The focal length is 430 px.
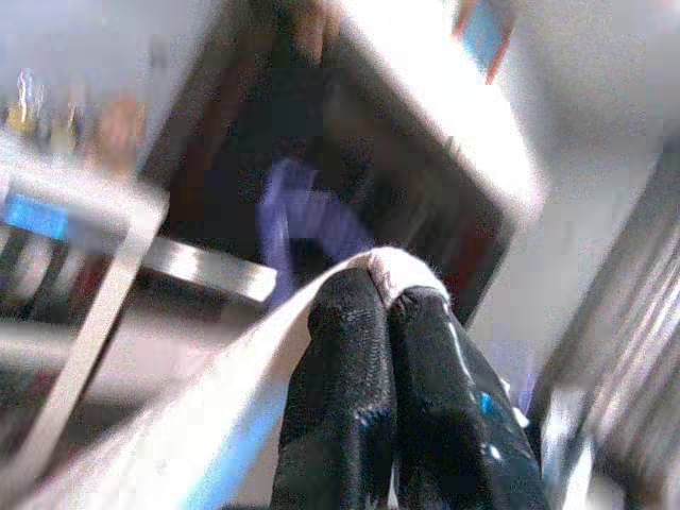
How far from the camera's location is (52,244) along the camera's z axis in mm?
936

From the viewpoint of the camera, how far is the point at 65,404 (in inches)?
38.72

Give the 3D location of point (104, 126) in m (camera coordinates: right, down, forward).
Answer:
(-0.557, -0.293, 0.984)

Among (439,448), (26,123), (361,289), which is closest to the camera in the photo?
(439,448)

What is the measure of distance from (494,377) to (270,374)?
0.05 m

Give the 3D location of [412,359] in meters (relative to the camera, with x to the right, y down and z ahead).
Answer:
(0.010, 0.016, 0.066)

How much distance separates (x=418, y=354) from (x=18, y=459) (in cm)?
116.4

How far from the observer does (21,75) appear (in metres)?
0.88

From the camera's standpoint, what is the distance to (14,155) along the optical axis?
85.8cm

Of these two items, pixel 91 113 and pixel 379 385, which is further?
pixel 91 113

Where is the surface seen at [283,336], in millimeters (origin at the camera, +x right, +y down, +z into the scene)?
(-14, 18, 95)

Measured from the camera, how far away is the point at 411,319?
0.238 ft

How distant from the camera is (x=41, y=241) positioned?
925 mm

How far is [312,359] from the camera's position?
7.0 centimetres

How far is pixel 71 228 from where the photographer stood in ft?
3.10

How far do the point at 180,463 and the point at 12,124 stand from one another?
3.486 feet

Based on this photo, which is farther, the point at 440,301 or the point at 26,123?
the point at 26,123

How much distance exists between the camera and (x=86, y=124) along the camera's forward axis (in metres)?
0.96

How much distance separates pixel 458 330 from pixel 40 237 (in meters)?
1.09

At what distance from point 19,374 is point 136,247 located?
1.175 feet

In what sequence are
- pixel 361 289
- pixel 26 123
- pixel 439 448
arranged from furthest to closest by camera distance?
pixel 26 123, pixel 361 289, pixel 439 448

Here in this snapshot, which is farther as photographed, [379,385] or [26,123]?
[26,123]

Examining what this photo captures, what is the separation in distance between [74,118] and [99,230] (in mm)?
250
